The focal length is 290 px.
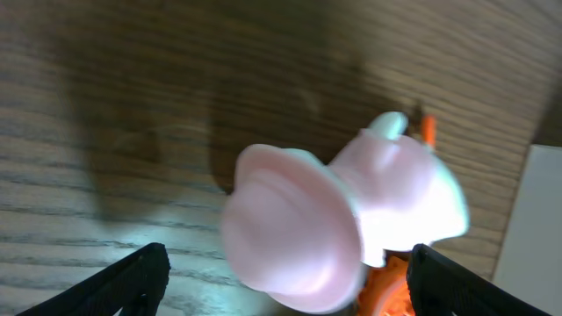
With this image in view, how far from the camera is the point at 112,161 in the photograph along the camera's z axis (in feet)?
0.384

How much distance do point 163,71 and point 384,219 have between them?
11.2cm

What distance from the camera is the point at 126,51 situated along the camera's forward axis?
0.365 ft

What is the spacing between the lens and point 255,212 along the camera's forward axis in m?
0.099

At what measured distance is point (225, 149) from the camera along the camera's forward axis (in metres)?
0.131

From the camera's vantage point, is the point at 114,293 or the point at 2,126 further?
the point at 2,126

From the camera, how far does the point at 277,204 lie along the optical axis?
0.315 ft

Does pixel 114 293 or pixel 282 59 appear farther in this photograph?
pixel 282 59

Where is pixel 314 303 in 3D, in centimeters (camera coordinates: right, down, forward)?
(1.2, 5.4, 10.6)

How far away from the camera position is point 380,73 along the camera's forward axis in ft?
0.494

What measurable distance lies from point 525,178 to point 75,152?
271 millimetres

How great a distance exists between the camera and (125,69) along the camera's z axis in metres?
0.112

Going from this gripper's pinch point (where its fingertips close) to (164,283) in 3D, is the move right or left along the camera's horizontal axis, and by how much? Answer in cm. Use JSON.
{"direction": "left", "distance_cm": 4.0}

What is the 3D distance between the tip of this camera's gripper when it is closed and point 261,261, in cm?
1.0

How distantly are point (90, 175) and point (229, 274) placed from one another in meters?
0.079

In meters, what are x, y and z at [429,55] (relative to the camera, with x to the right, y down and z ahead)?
(0.083, -0.058, 0.159)

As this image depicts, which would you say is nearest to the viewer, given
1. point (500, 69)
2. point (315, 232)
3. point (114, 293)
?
point (114, 293)

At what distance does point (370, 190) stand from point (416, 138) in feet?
0.224

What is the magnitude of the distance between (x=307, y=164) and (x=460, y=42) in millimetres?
136

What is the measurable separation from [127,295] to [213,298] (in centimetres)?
7.6

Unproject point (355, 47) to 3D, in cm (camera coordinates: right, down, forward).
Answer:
(3.6, -5.6, 14.3)

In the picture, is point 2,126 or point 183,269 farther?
point 183,269

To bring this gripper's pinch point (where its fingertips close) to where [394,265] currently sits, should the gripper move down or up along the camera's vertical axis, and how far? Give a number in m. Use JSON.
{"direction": "down", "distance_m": 0.029}

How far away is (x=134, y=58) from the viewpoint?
0.369ft

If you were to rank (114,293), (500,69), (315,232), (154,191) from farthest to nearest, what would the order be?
(500,69) → (154,191) → (315,232) → (114,293)

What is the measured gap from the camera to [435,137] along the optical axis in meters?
0.171

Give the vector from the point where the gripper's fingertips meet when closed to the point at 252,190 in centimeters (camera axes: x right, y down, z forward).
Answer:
(-1.0, -2.3, 0.6)
